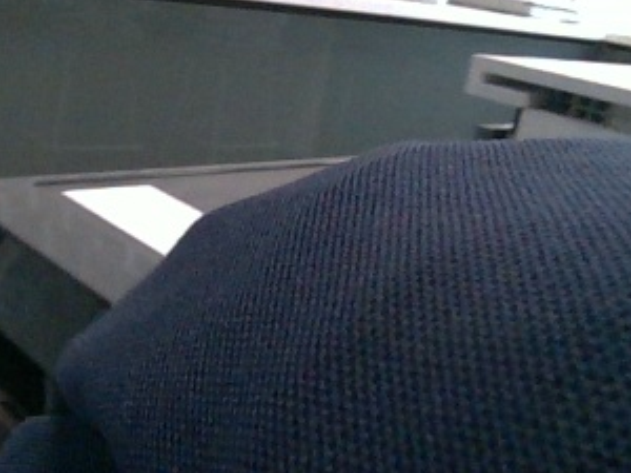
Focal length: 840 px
The photo places the spot at pixel [425, 406] at a depth of 63 mm.
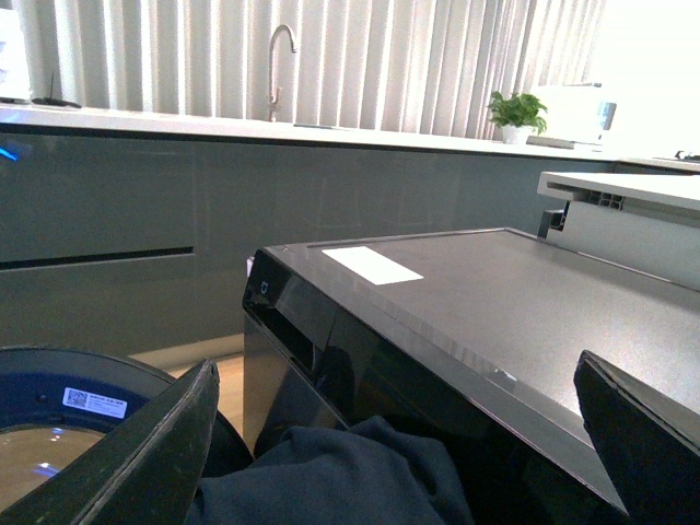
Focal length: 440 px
The photo places the spot at pixel [586, 292] at a depth of 557 mm.
